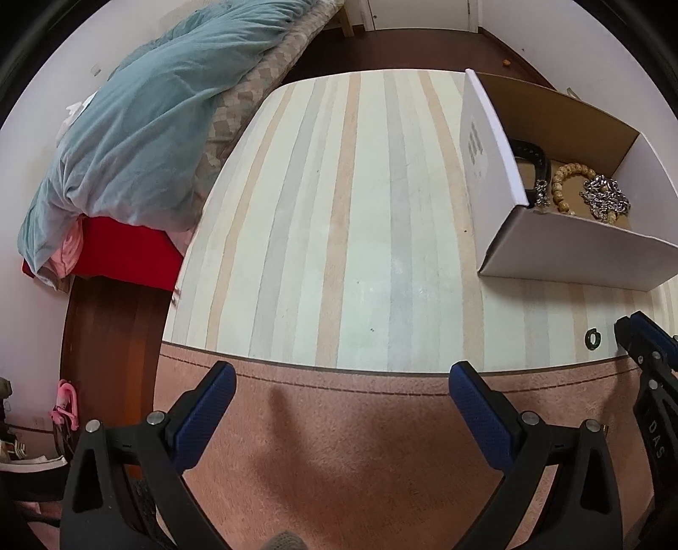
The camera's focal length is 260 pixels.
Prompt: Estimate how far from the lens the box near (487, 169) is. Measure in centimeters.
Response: 10.4 cm

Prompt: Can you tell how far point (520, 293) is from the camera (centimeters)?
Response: 12.8 cm

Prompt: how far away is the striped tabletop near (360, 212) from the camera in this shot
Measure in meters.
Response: 0.170 m

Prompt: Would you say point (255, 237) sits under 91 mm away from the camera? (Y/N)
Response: N

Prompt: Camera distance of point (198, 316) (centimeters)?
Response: 17.3 cm

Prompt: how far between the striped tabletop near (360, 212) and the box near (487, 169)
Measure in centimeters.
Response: 8.9 cm

